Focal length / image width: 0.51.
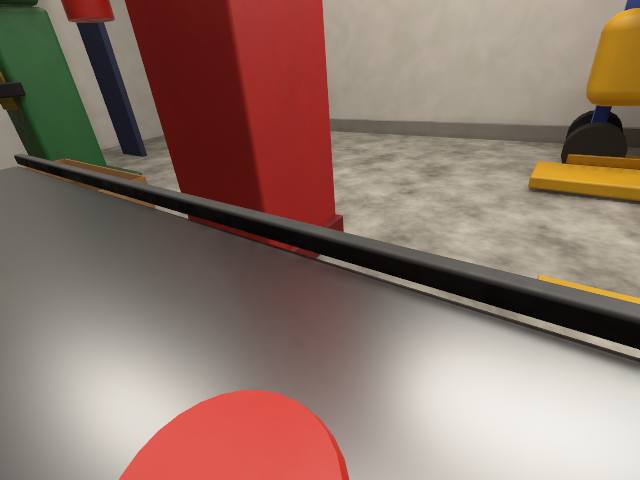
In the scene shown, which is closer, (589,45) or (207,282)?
(207,282)

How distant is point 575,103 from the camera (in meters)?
3.539

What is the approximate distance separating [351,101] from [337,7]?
1.198 m

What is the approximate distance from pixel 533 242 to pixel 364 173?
1.707 metres

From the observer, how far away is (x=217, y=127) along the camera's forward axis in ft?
4.880

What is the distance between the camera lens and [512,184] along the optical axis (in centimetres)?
273.1

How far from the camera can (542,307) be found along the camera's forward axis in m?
0.233

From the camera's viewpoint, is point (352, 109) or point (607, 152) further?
point (352, 109)

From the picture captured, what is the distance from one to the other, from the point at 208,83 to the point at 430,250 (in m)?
1.424

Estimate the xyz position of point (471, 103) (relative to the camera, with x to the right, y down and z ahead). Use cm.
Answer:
(185.5, -167.1, 409.9)

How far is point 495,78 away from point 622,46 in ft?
5.703

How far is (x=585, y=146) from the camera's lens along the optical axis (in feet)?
8.501

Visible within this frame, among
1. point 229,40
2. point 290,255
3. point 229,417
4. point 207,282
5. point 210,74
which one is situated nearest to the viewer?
point 229,417

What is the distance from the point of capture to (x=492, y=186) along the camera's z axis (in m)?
2.727

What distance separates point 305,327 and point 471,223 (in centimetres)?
219.0

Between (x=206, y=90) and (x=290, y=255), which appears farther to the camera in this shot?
(x=206, y=90)

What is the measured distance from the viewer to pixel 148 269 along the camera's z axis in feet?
1.138

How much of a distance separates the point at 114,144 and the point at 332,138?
3679mm

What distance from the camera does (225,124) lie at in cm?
144.9

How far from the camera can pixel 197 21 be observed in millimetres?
1290

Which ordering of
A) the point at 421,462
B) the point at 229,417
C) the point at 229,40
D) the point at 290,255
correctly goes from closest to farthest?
the point at 229,417, the point at 421,462, the point at 290,255, the point at 229,40

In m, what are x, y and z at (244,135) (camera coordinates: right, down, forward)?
(-0.318, -0.440, 1.410)

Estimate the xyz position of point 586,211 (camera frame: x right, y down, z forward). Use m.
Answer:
(1.762, -0.188, 2.214)
